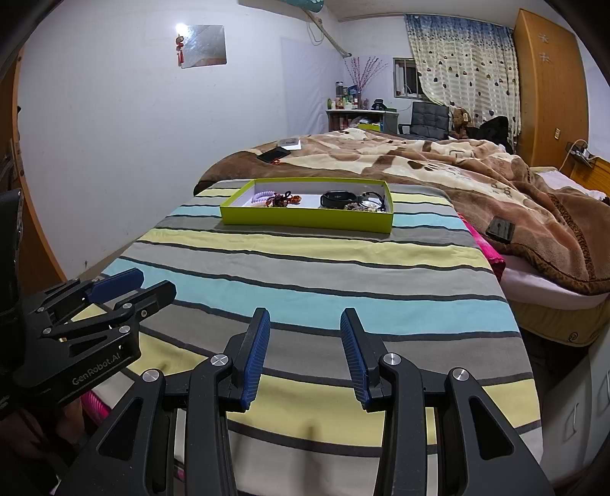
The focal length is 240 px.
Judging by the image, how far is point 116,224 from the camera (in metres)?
1.188

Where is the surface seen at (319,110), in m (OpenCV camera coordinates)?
(0.184, -1.668, 2.299)

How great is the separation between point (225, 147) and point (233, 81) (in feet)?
1.873

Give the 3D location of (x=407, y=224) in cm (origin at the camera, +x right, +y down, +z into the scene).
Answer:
(16.7, -5.2, 34.9)

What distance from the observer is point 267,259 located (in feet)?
0.968

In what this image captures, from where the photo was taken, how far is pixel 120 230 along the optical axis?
1223 millimetres

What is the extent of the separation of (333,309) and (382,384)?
15.3cm

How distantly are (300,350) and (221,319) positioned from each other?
86mm

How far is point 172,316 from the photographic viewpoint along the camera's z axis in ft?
0.722

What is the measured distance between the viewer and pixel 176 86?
111.8 cm

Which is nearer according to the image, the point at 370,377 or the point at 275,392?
the point at 370,377

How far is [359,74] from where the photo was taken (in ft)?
7.303

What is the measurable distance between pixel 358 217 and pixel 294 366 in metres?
0.227

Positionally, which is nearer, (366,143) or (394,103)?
(366,143)

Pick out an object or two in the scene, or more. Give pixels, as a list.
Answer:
- wall mirror (202, 46)

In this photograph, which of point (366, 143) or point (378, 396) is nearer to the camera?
point (378, 396)

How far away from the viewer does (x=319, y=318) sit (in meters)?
0.214

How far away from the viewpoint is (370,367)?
0.241ft
